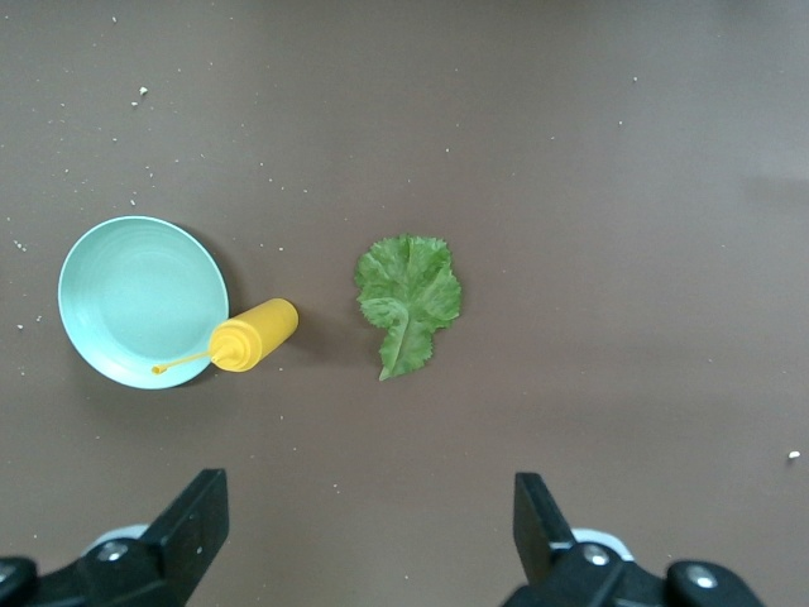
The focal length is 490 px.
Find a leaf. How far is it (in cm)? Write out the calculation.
Position in the image: (408, 285)
Edge pixels: (393, 237), (427, 359)
Apparent size = √((427 − 393)² + (359 − 237)²) = 127 px
Actual size ≈ 14.4 cm
Depth = focal length × actual size ÷ apparent size = 490 × 14.4 ÷ 127 = 55.6 cm
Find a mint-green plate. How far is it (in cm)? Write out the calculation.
Position in the image: (142, 287)
Edge pixels: (110, 378), (172, 223)
Apparent size = √((172 − 110)² + (378 − 223)²) = 167 px
Actual size ≈ 19.8 cm
Depth = focal length × actual size ÷ apparent size = 490 × 19.8 ÷ 167 = 58.1 cm
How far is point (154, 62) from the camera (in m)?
0.532
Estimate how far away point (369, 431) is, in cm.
59.0
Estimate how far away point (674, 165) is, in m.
0.525
